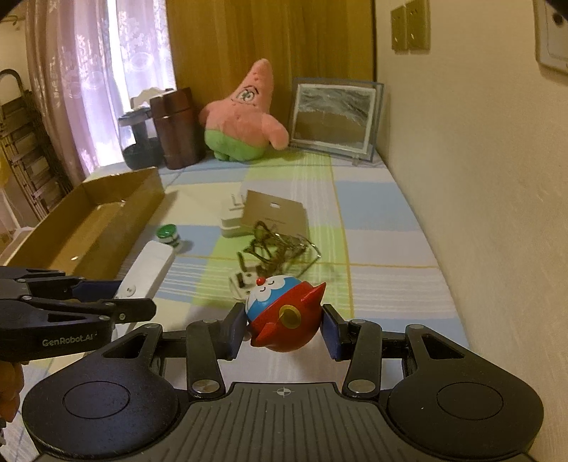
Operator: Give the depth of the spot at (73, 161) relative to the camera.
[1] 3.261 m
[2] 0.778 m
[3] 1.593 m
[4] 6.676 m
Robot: [3]
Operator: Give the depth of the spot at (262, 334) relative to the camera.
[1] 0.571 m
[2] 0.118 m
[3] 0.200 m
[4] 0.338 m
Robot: [2]
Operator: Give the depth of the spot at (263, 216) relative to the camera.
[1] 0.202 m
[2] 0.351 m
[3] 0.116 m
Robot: [2]
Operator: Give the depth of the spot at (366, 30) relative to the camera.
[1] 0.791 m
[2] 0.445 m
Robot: [2]
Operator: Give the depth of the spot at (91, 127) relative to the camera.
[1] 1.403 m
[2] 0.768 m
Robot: [1]
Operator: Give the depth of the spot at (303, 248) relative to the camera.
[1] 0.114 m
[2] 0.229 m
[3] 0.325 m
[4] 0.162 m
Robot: [3]
